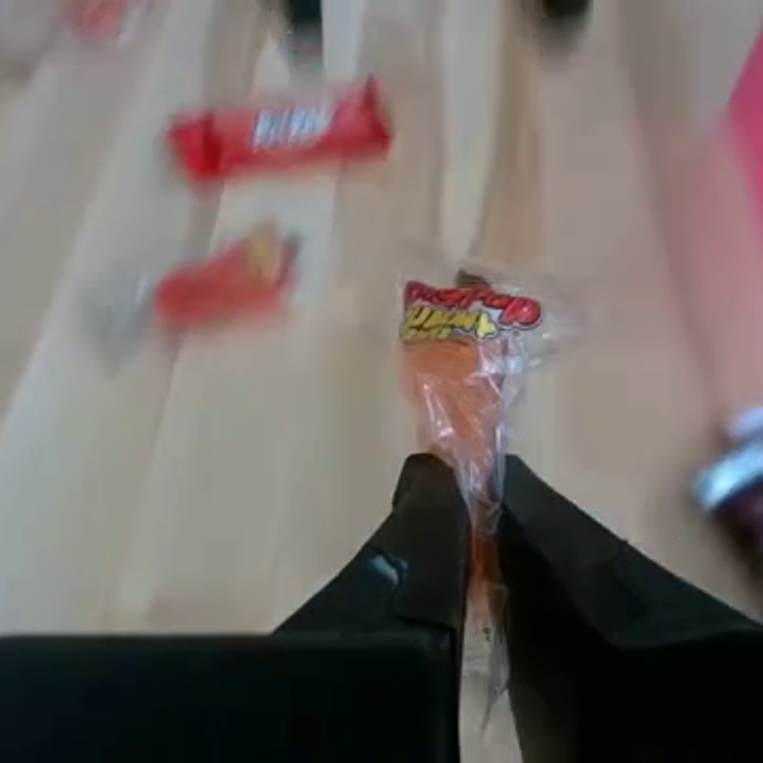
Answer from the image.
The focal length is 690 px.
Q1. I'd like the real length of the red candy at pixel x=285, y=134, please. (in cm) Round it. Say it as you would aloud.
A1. Nine centimetres.

